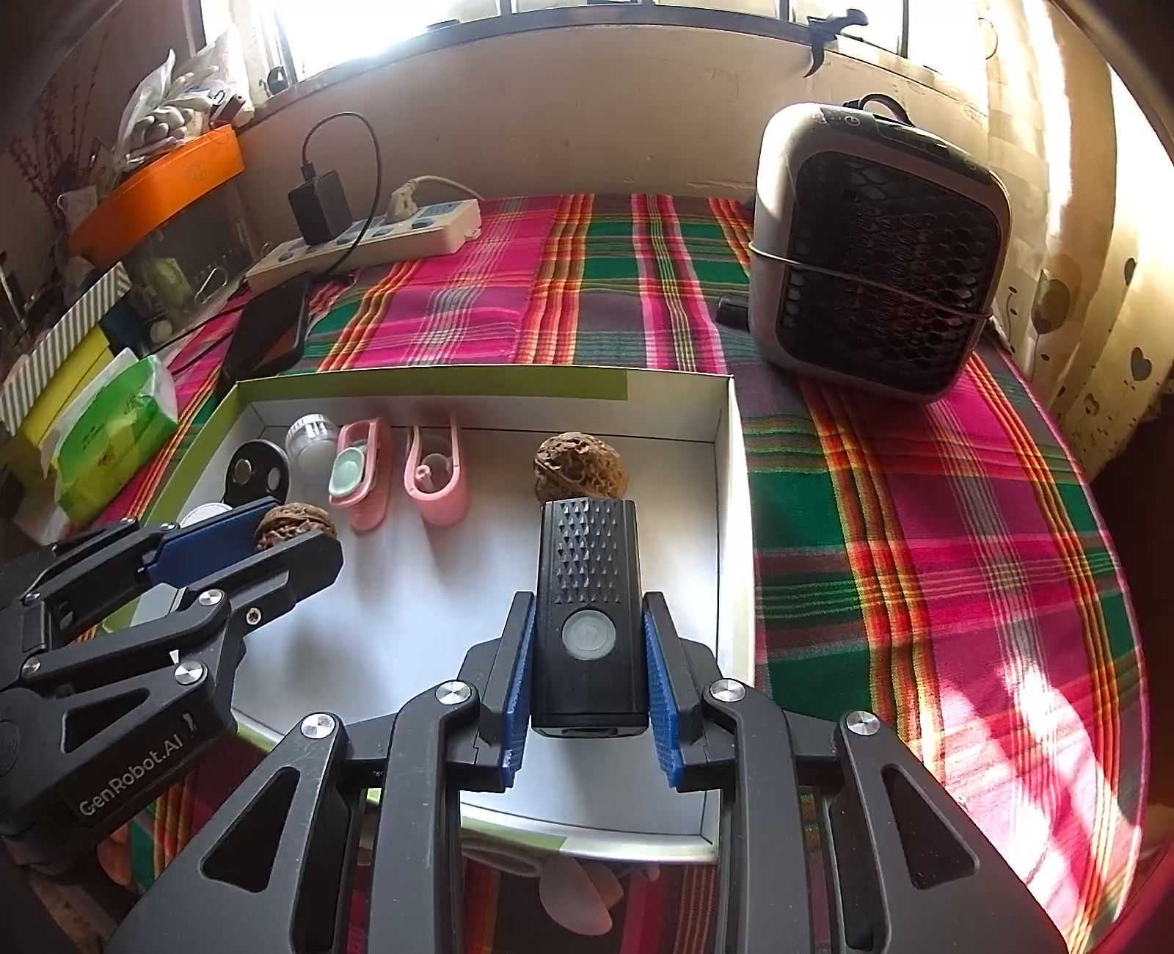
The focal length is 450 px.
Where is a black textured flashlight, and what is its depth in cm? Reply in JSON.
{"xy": [588, 588], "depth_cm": 11.2}
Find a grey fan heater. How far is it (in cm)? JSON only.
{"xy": [874, 257], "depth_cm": 13.4}
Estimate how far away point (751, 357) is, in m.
0.21
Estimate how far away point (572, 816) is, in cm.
10.2
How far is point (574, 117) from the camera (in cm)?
34.0
